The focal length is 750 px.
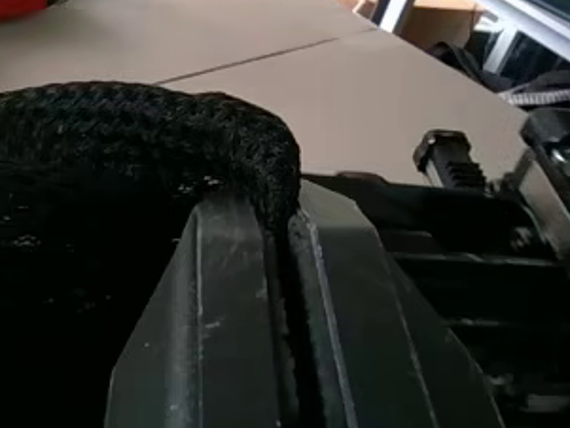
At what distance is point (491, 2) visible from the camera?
102.3 cm

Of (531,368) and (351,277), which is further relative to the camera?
(531,368)

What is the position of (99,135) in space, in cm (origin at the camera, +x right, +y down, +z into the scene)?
(-2.4, -1.0, 9.7)

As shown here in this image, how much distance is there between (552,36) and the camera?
3.327 ft

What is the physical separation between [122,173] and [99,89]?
18mm

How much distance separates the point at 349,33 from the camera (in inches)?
23.77

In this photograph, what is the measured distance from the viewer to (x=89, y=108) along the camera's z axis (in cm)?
10.1

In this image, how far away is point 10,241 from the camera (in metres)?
0.092

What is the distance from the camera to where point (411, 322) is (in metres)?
0.071

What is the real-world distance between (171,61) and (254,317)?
1.223 feet

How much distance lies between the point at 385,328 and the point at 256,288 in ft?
0.039

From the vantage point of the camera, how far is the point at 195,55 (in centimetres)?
44.3

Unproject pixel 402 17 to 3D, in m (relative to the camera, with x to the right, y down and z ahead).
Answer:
(0.160, -0.270, 1.048)

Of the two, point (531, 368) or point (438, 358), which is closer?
point (438, 358)

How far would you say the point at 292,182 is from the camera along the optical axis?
90 millimetres

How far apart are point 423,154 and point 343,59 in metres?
0.381

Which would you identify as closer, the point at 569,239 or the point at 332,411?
the point at 332,411

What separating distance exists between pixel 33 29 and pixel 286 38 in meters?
0.202

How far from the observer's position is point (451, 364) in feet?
0.223

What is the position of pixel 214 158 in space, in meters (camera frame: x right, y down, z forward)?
(-0.009, -0.007, 0.094)

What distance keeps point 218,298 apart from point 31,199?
3.8 cm
